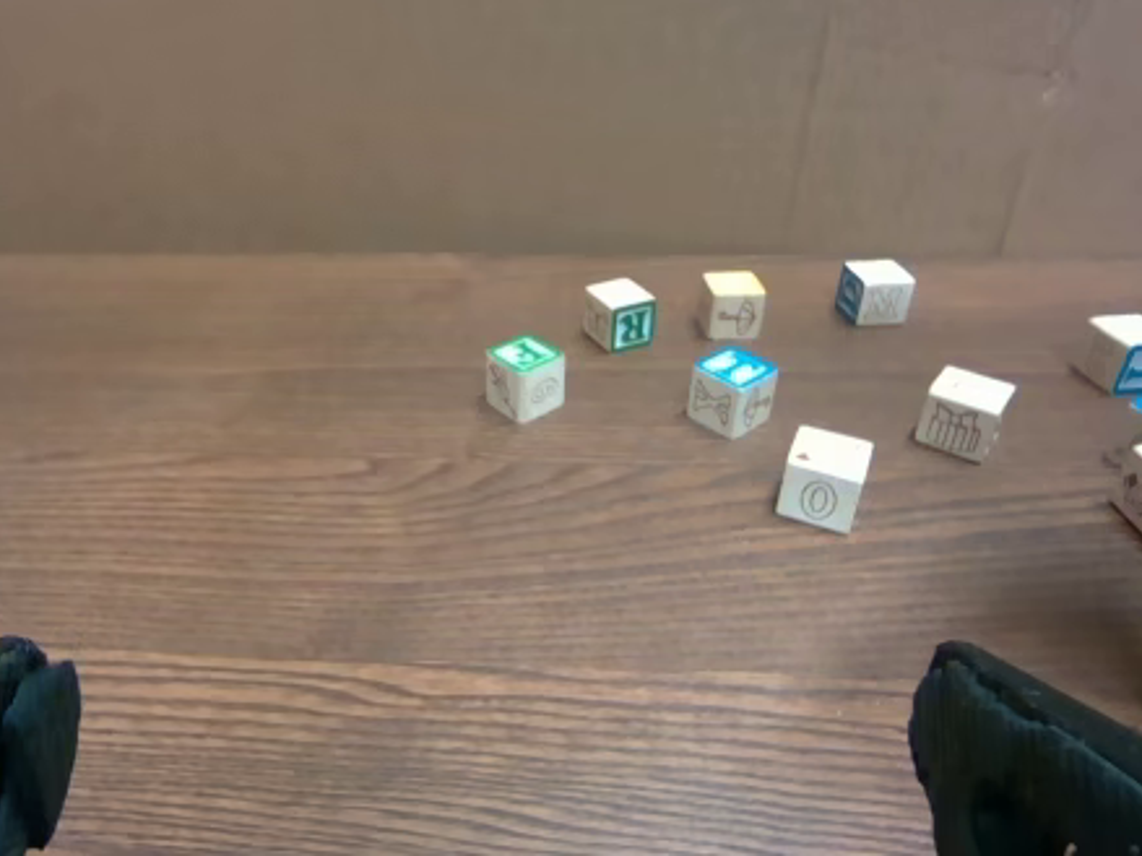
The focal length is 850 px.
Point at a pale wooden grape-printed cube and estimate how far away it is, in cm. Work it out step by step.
Pixel: (828, 464)
Edge pixels: (812, 525), (835, 434)
Apparent size = √((835 − 812)² + (525 − 434)²) = 94 px
Physical size ≈ 3.9 cm
Distance = focal length × physical size / apparent size = 850 × 3.9 / 94 = 35.3 cm
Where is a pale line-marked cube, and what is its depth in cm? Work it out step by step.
Pixel: (526, 360)
Edge pixels: (521, 423), (528, 337)
Apparent size = √((528 − 521)² + (423 − 337)²) = 86 px
Physical size ≈ 4.3 cm
Distance = focal length × physical size / apparent size = 850 × 4.3 / 86 = 42.5 cm
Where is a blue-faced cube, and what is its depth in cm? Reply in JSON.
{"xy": [1132, 349], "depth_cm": 41.8}
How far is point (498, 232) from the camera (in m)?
0.619
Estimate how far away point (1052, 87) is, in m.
0.524
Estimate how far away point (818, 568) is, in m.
0.332
